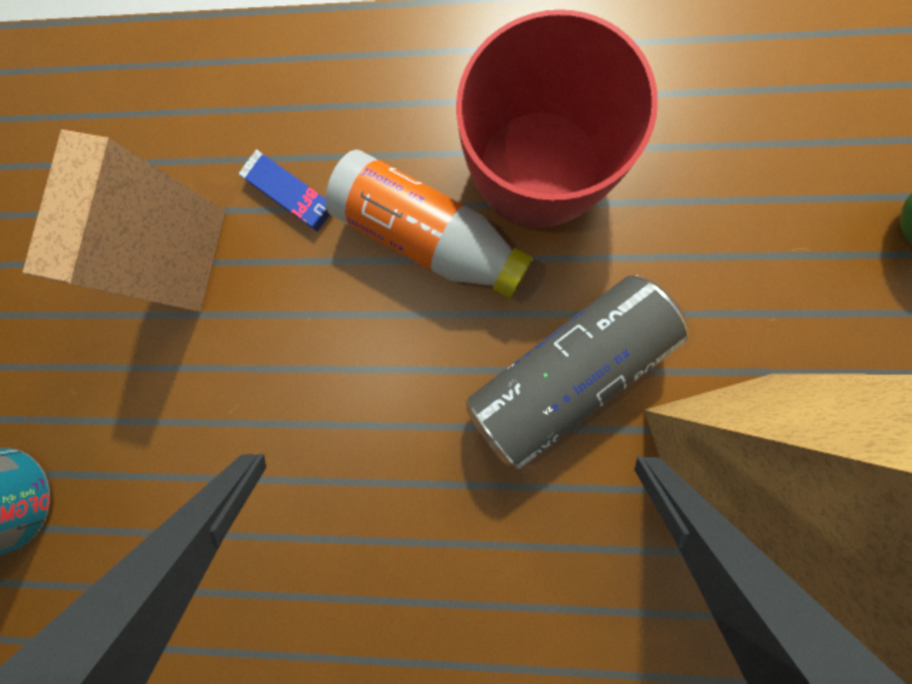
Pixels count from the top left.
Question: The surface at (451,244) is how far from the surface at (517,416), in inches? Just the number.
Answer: 4

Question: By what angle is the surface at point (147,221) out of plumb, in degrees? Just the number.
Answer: 0

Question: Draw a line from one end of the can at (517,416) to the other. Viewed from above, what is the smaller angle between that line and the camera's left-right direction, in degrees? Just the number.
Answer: 37

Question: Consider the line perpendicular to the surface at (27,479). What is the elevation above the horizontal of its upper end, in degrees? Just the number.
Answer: 0

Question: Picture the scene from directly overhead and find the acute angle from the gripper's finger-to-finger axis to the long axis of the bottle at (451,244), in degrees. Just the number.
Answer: 29

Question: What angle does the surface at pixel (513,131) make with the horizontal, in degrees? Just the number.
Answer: 0

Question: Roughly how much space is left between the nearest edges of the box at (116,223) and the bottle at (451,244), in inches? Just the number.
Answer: 4

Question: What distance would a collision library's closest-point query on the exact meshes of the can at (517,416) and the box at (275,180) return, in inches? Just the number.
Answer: 6

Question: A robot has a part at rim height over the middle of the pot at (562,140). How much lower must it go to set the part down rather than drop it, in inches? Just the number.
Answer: 3

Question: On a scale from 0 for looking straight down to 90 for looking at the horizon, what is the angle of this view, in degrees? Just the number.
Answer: 6

